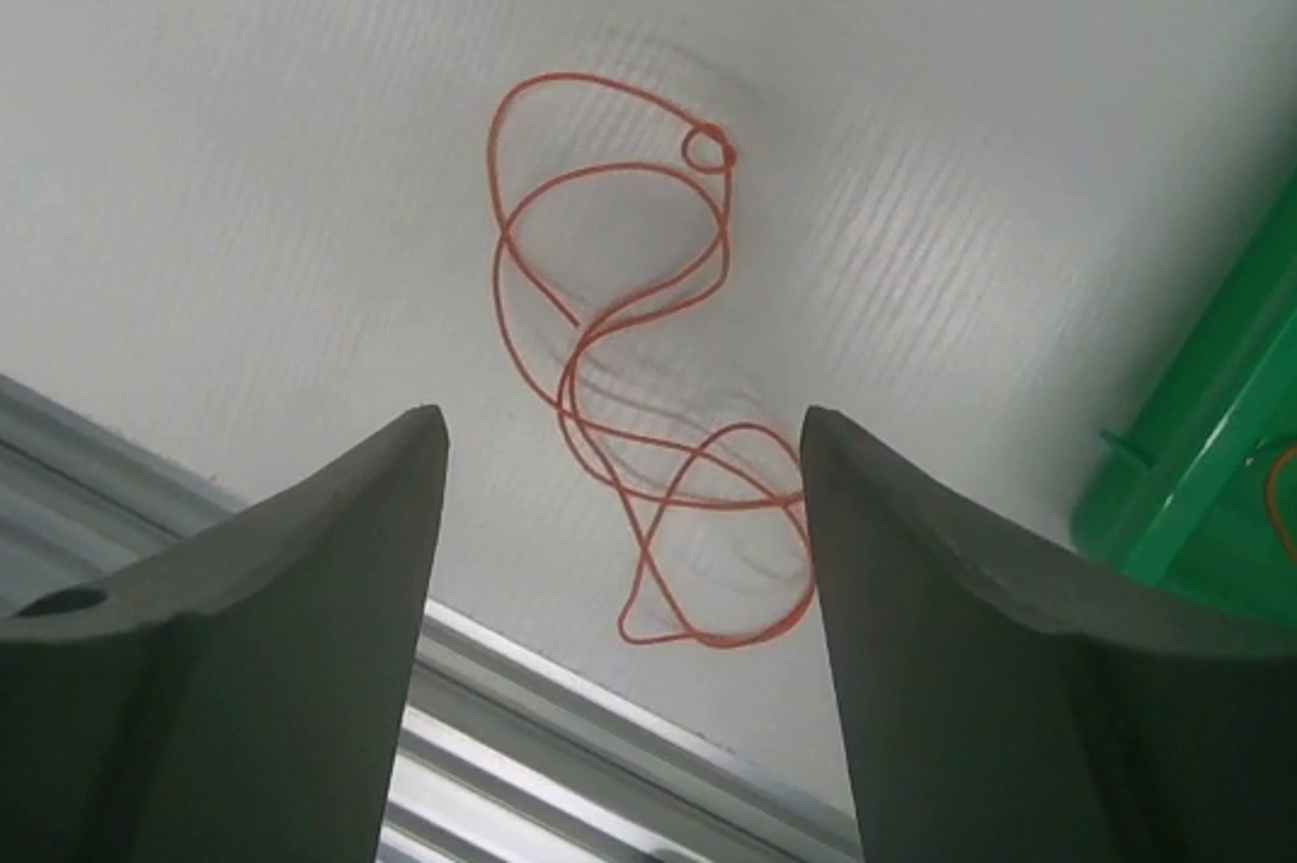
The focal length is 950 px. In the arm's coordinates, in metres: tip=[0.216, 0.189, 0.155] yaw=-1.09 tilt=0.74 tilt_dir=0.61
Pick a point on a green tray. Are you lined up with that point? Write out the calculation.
Green tray: at (1293, 343)
Going straight down, the gripper lands at: (675, 312)
Offset right in the image ≈ 0.146 m
Offset up in the image ≈ 0.003 m
Image right, in the arm's axes = (cos(yaw), sin(yaw)) = (cos(-1.09), sin(-1.09)) = (0.462, -0.887)
Image up, in the arm's axes = (-sin(yaw), cos(yaw)) = (0.887, 0.462)
Move = offset right * image right + offset up * image up = 0.146 * (0.462, -0.887) + 0.003 * (0.887, 0.462) = (0.070, -0.128) m
Target = tip + move = (0.216, 0.189) + (0.070, -0.128) = (0.286, 0.061) m
Distance to move = sqrt(0.070^2 + (-0.128)^2) = 0.146 m
Lined up (within 0.02 m)? 0.146 >= 0.02, so no
